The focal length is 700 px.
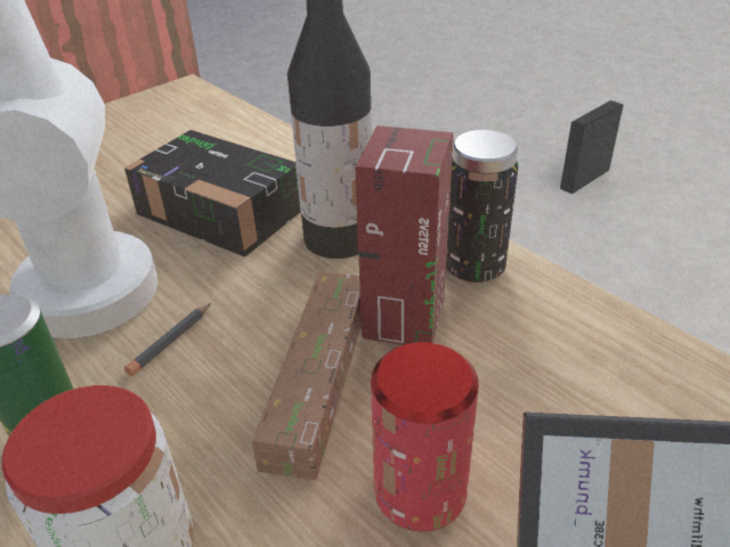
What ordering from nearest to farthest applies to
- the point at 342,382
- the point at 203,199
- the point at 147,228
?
the point at 342,382 → the point at 203,199 → the point at 147,228

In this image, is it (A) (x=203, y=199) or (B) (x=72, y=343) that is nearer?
(B) (x=72, y=343)

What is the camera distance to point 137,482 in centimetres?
39.2

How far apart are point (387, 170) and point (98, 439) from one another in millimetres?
265

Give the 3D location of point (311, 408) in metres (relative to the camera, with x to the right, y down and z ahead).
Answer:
(-0.039, 0.100, 0.519)

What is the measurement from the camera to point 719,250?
7.237 ft

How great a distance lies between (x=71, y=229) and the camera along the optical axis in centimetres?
59.8

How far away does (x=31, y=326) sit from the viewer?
0.46 m

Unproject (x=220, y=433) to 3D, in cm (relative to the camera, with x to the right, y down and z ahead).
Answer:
(-11.3, 12.6, 54.8)

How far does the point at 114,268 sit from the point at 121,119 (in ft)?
1.37

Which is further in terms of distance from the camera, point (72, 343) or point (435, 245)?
point (72, 343)

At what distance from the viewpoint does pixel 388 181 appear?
0.52 m

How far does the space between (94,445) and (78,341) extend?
0.27m

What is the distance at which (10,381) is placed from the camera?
46.3 centimetres

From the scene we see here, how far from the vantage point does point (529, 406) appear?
0.56 m

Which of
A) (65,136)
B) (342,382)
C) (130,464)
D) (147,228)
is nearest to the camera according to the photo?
(130,464)

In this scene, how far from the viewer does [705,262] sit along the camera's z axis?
2158 mm

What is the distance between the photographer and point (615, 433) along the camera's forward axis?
1.096ft

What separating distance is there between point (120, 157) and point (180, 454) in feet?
1.64

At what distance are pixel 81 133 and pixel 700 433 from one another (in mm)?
478

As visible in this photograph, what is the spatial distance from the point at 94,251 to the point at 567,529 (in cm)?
46.5

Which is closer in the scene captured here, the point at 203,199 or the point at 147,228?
the point at 203,199

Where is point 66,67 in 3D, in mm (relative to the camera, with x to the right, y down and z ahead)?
(-253, -175, 592)
